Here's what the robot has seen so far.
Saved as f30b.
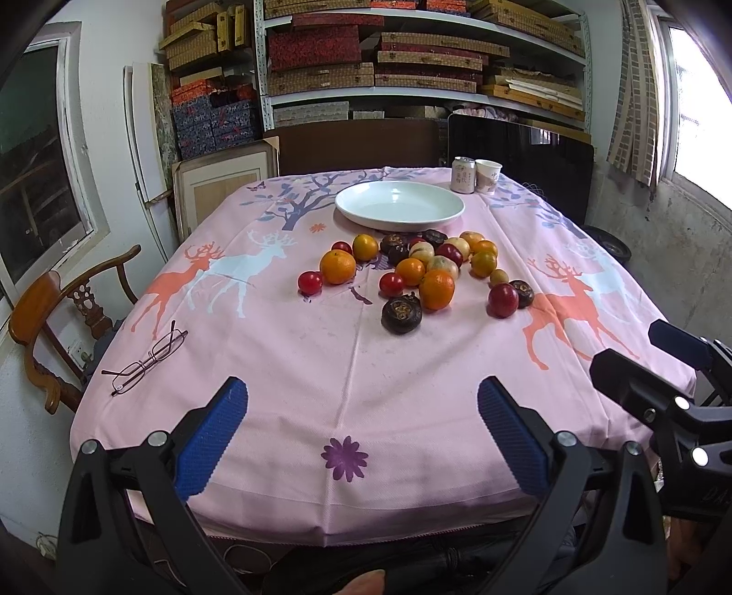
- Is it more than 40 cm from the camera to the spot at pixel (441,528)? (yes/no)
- No.
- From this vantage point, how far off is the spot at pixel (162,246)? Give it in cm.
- 128.6 cm.
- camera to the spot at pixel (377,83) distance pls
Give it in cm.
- 106.7 cm.
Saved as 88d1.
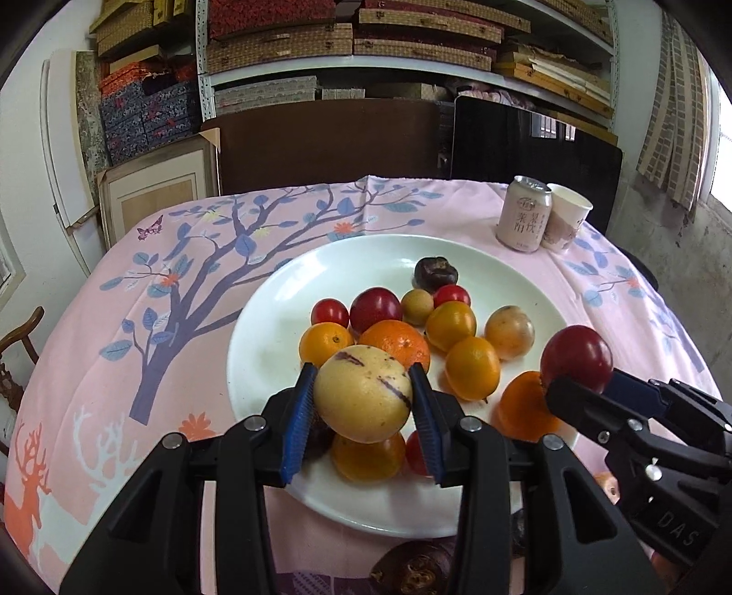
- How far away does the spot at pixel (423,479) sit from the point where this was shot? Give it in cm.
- 13.3 cm.
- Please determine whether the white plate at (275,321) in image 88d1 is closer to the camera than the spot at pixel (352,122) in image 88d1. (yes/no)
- Yes.
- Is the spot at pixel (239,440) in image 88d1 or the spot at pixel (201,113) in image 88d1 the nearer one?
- The spot at pixel (239,440) in image 88d1.
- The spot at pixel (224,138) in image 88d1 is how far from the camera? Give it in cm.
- 81.6 cm.
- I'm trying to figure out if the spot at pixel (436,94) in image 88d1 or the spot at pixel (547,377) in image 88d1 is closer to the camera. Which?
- The spot at pixel (547,377) in image 88d1.
